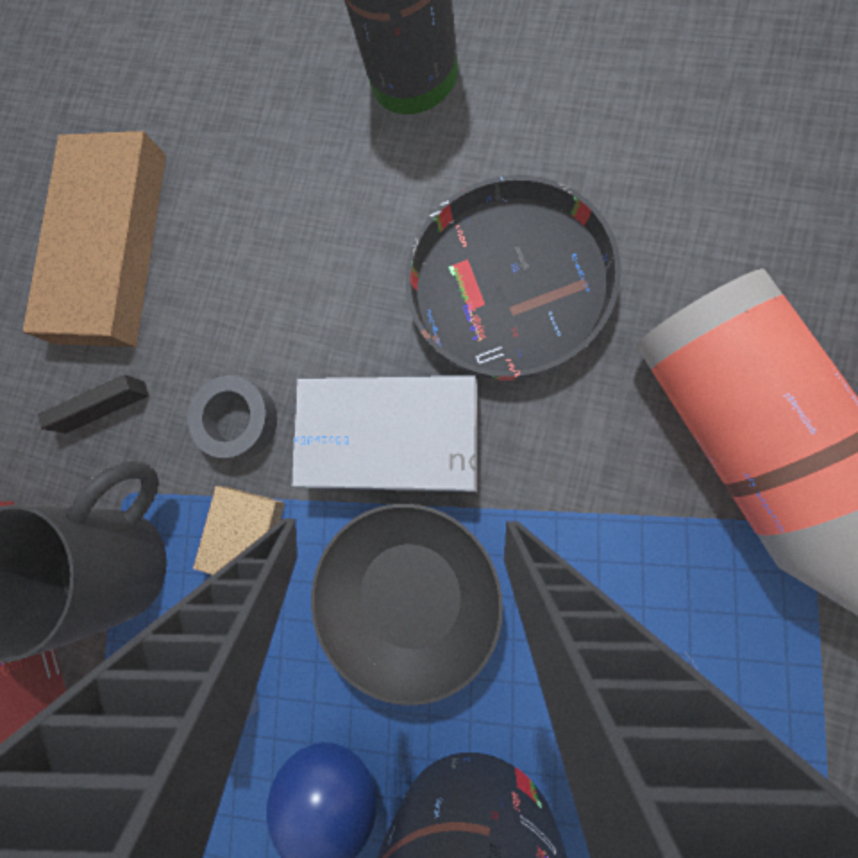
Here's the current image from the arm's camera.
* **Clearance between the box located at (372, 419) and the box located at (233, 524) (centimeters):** 1.8
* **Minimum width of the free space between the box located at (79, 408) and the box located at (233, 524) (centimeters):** 8.6
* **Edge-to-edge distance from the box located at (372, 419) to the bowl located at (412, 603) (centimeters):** 0.8
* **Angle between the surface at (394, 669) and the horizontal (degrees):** 41
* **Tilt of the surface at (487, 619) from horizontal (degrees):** 47
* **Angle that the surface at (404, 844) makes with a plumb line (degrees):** 1
